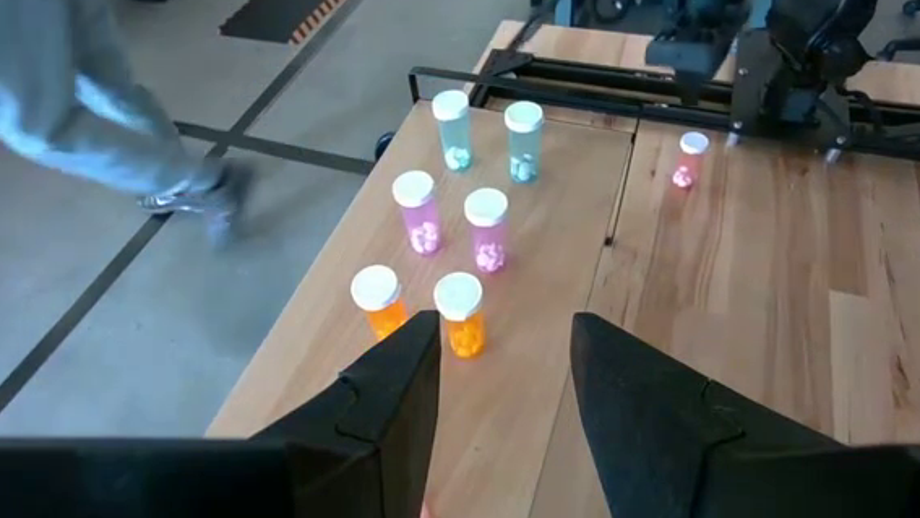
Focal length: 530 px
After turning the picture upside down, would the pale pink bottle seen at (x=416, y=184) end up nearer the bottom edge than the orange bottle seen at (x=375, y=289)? yes
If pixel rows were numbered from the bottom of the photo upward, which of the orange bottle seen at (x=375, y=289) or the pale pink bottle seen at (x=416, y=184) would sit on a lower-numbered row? the orange bottle
